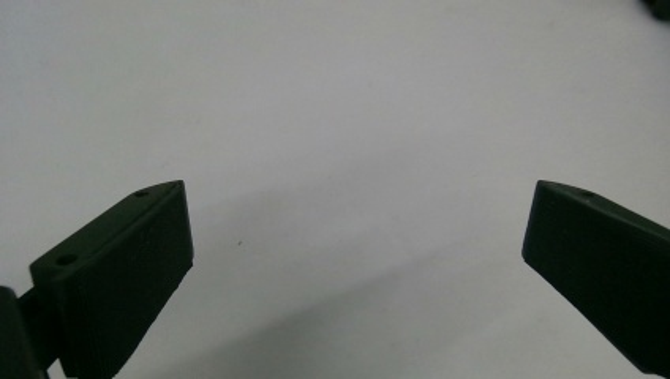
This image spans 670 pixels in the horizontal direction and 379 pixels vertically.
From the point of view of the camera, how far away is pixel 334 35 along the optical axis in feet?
0.71

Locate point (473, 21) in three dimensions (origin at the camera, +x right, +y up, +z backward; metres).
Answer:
(0.098, 0.119, -0.241)

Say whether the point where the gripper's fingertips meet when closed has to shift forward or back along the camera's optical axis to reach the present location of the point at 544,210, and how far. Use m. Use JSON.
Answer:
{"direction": "back", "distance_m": 0.023}

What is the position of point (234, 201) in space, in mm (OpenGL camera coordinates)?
(-46, -5, -157)

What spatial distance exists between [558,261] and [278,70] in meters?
0.17

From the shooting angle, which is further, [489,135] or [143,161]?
[489,135]

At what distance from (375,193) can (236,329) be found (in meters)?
0.09

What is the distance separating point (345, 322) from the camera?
0.455ft

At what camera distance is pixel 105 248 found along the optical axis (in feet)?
0.20

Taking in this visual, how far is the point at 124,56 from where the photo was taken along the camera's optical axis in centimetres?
18.8

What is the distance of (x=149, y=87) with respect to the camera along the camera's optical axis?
18.0 centimetres

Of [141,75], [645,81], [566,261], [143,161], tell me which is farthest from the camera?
[645,81]

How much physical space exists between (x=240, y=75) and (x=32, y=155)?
105 millimetres

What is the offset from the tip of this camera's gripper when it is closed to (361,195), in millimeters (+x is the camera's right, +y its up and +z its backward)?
(3, -1, -55)

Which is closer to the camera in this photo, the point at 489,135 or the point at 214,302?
the point at 214,302

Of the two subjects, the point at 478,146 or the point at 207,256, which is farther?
the point at 478,146

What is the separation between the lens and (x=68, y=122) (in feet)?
0.54

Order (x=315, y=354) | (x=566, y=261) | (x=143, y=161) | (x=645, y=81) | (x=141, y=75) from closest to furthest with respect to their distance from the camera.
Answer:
(x=566, y=261) < (x=315, y=354) < (x=143, y=161) < (x=141, y=75) < (x=645, y=81)

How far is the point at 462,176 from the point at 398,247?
2.15 inches

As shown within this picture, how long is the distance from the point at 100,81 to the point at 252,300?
0.465ft

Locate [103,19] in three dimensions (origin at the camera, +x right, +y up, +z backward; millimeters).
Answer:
(-136, 100, -199)

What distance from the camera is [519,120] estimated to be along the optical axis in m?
0.20

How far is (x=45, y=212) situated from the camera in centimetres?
14.4

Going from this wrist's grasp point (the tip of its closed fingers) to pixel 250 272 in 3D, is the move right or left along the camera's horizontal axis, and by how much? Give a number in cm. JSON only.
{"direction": "left", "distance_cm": 4.5}

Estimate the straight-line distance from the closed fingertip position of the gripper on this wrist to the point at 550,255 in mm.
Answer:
54

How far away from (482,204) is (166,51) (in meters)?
0.19

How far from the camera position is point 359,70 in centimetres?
20.5
